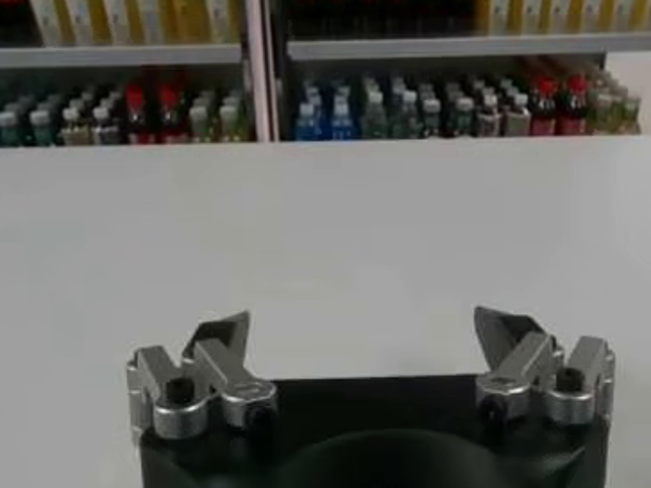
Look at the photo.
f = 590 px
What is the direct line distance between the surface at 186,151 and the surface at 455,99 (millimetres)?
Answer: 994 millimetres.
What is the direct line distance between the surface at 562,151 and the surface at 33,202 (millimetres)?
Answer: 475 millimetres.
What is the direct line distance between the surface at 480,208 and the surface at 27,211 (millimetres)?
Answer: 360 millimetres.
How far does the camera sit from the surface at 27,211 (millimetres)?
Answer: 489 millimetres.
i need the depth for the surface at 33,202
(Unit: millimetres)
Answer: 500 millimetres.
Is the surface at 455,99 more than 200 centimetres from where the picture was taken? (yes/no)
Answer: No.
